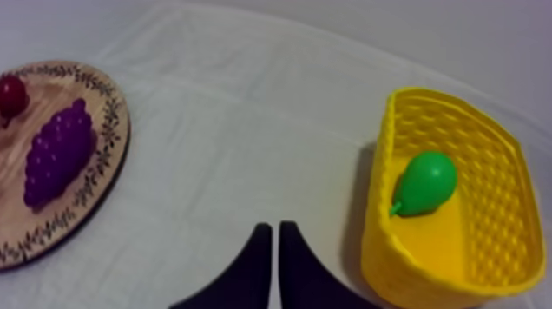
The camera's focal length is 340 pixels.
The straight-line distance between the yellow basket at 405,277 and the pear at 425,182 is 13.4 cm.
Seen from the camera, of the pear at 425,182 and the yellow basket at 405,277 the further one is the pear.
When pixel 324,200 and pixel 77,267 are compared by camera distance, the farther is pixel 324,200.
